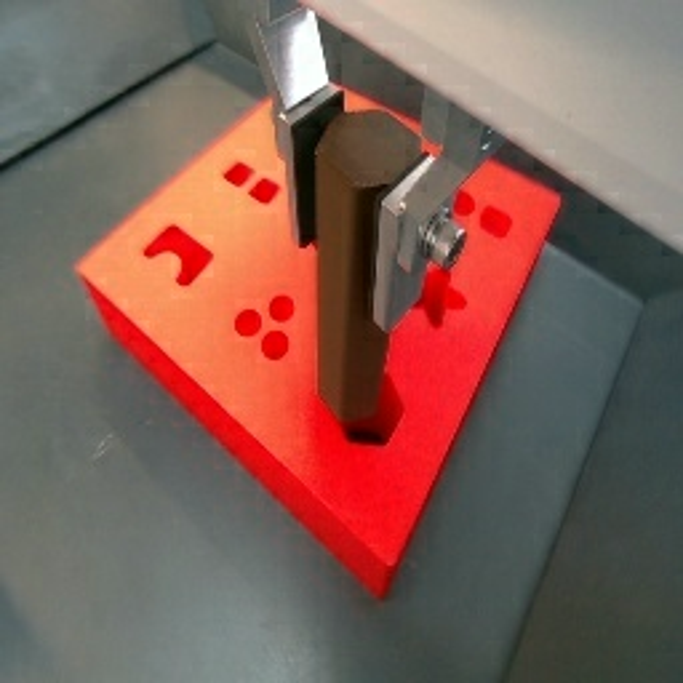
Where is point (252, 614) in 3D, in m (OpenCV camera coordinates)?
(-0.042, 0.105, 0.212)

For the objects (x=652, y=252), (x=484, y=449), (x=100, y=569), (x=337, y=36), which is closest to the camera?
(x=100, y=569)

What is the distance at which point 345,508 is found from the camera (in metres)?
0.188

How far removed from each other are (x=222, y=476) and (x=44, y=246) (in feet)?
0.739

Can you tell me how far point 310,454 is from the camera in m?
0.199

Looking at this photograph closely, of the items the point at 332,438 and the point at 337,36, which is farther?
the point at 337,36

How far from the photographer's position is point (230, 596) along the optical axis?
0.710 ft

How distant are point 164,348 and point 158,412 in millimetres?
54

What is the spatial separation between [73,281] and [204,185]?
123 mm

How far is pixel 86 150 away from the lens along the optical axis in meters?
0.396

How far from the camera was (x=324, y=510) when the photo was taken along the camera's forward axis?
0.194 meters

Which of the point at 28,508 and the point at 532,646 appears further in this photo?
the point at 28,508

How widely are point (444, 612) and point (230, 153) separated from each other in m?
0.266

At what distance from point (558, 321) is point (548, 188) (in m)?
0.082

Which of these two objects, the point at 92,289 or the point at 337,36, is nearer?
the point at 92,289

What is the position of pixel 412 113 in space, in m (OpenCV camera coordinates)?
(0.070, -0.153, 0.370)

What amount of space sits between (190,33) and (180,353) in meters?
0.379

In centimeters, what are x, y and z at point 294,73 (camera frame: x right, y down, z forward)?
(-1.2, -6.4, 13.1)

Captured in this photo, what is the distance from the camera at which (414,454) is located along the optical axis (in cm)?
19.9

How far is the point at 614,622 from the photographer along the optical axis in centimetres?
18.0

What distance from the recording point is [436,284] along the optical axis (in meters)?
0.253

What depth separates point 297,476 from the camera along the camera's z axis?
0.638 feet

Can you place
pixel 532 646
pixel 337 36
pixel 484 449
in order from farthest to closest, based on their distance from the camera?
pixel 337 36, pixel 484 449, pixel 532 646
